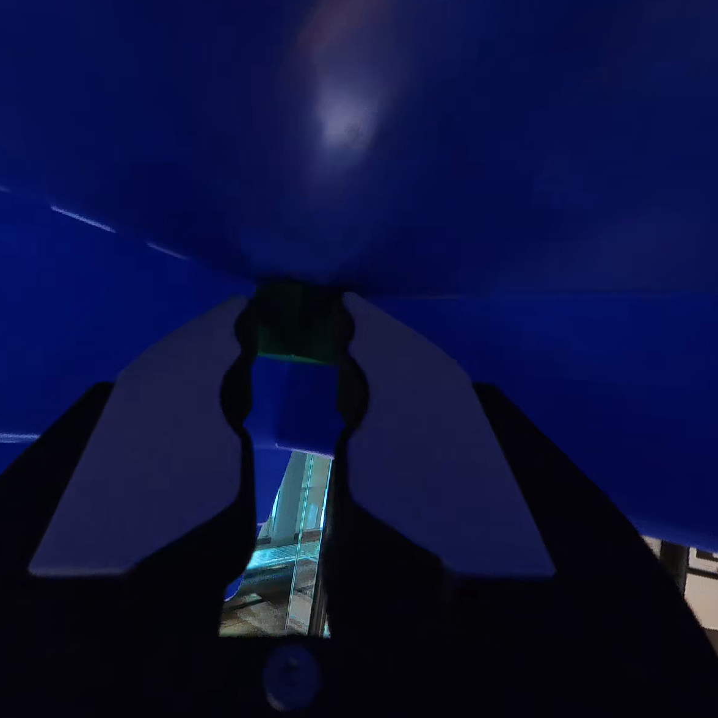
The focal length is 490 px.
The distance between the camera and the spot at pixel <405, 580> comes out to 6.9 cm.
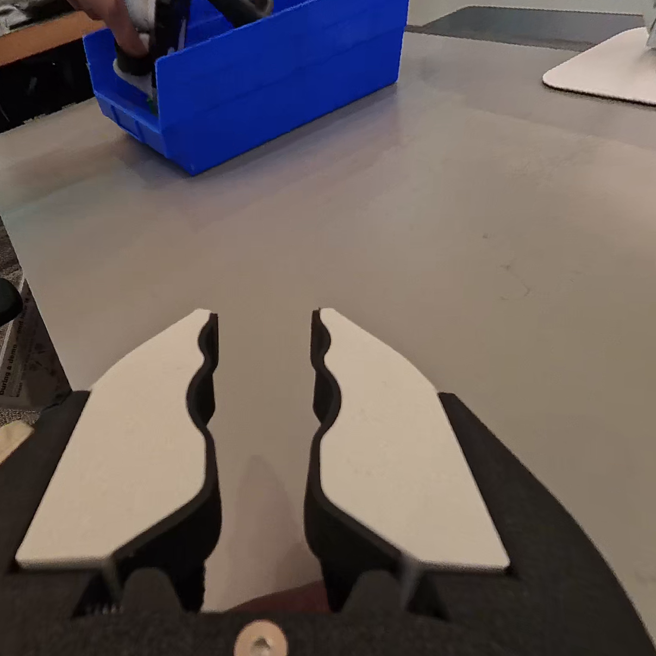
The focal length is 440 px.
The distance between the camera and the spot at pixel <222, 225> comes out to 34.6 cm.
